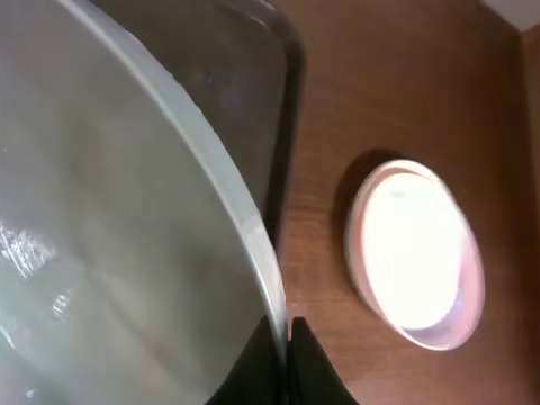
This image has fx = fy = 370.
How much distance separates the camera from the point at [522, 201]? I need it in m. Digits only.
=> 0.572
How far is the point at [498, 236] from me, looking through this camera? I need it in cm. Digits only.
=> 51.9
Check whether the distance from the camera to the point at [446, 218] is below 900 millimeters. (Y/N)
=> Y
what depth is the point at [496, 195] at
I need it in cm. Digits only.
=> 53.4
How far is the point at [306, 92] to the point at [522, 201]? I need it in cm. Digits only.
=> 43.6
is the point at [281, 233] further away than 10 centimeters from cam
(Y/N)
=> Y
